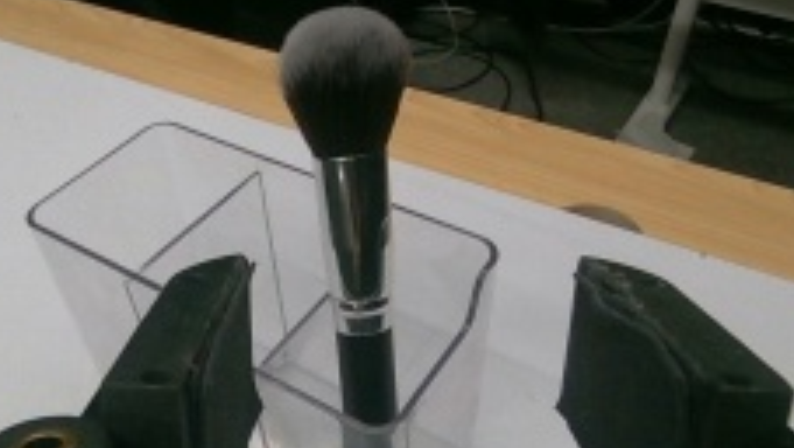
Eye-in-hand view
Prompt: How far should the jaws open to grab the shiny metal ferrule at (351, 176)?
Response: 0.02 meters.

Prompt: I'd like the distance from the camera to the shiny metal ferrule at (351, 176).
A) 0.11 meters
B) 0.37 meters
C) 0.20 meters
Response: C) 0.20 meters

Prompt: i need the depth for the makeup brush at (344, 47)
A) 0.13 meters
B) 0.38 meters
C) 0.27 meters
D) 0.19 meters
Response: D) 0.19 meters

